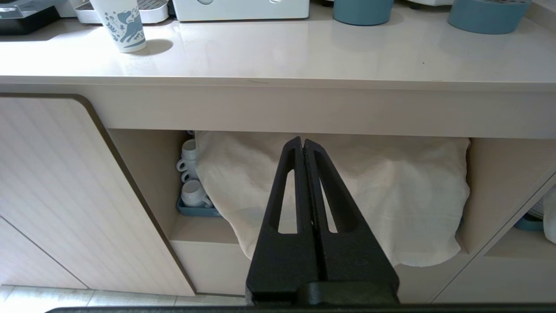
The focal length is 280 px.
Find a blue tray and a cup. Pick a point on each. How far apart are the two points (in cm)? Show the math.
Blue tray: pixel (209, 212), depth ≈ 83.3 cm
Cup: pixel (193, 194), depth ≈ 81.7 cm
Gap in the image plane ≈ 6.9 cm
Depth gap = 83.3 - 81.7 = 1.6 cm
Distance = √(gap in the image plane² + depth gap²) = √(6.9² + 1.6²) = 7.1 cm
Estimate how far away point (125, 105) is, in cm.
48.9
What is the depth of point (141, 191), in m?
0.655
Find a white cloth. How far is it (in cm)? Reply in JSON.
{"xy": [402, 172], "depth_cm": 69.3}
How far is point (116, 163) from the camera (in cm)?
57.4
